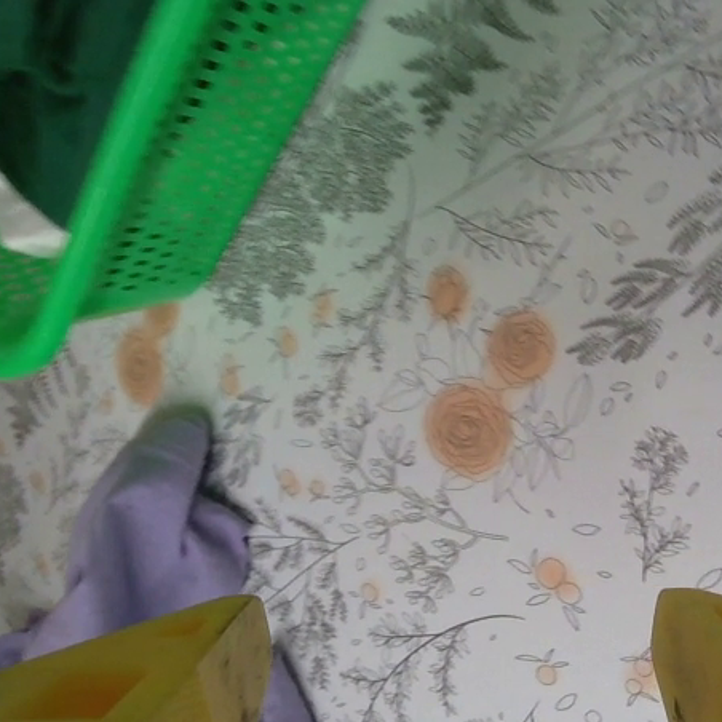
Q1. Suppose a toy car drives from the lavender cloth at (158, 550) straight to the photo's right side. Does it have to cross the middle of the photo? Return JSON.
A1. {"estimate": "yes"}

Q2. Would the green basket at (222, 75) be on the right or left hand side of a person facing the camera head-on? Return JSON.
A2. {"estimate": "right"}

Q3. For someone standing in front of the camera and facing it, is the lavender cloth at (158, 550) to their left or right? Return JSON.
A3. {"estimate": "right"}

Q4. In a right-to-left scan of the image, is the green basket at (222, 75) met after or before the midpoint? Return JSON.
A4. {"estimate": "after"}

